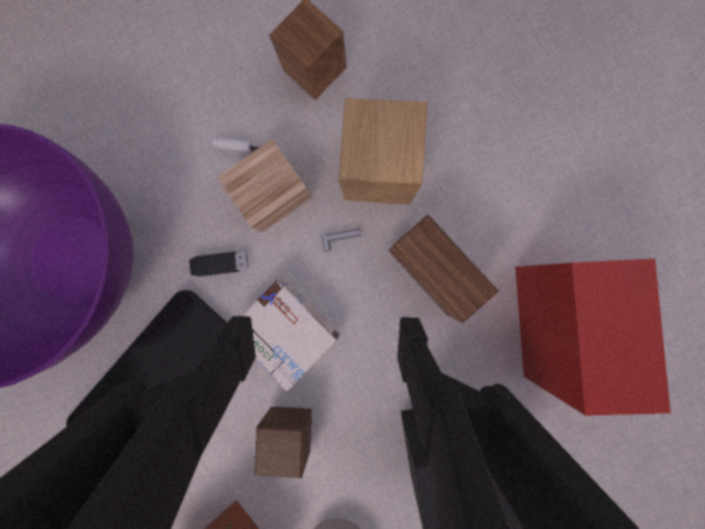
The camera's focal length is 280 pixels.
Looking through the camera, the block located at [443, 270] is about 19.7 cm away.
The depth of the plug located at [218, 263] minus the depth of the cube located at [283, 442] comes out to 3.5 cm.
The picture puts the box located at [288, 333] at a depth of 21.8 cm.
